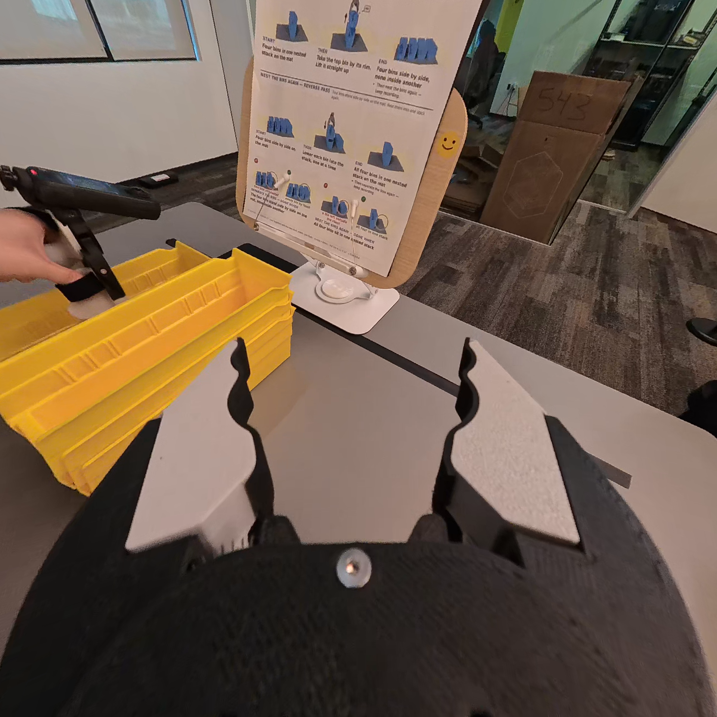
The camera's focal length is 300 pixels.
Given 20 ft, is pixel <648, 208> nearer the camera than that?
Yes.
Estimate how far from the lens pixel <177, 28> is.
7.9 ft.
Let me know the depth of pixel <242, 19>.
7.8 ft.
Seen from the camera, which is farther off, pixel <540, 56> or pixel <200, 56>?
Pixel <540, 56>.
Pixel <606, 220> nearer to the lens than pixel <656, 296>?
No.
How far would I have to move to get from pixel <200, 56> to pixel <540, 56> in a straight line?
17.5 ft.
Pixel <242, 19> and pixel <177, 28>: distance?
1.7 ft.
